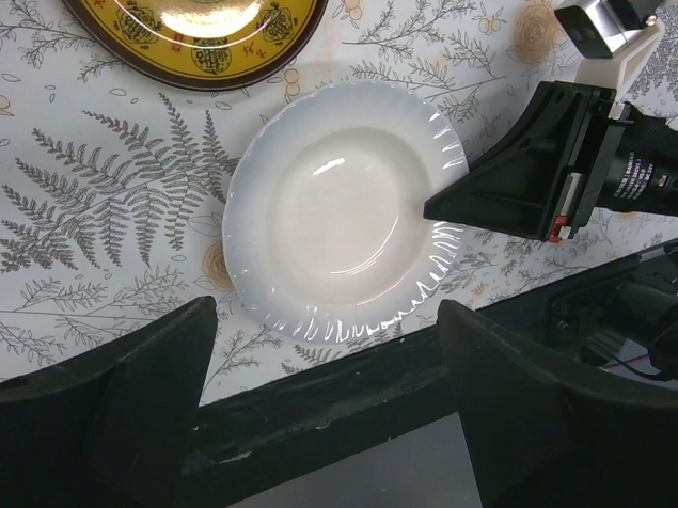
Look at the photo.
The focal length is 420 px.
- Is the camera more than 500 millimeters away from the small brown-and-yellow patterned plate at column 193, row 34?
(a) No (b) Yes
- (a) No
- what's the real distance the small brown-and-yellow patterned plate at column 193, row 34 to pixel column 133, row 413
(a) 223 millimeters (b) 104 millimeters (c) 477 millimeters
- (a) 223 millimeters
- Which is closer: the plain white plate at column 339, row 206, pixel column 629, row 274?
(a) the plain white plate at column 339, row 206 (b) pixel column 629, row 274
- (a) the plain white plate at column 339, row 206
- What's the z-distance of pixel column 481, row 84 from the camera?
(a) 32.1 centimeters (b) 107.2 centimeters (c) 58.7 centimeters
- (a) 32.1 centimeters
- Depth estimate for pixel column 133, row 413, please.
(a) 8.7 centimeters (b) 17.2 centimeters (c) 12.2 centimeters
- (a) 8.7 centimeters
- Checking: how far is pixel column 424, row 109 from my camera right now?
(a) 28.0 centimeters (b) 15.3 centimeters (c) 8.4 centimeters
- (a) 28.0 centimeters
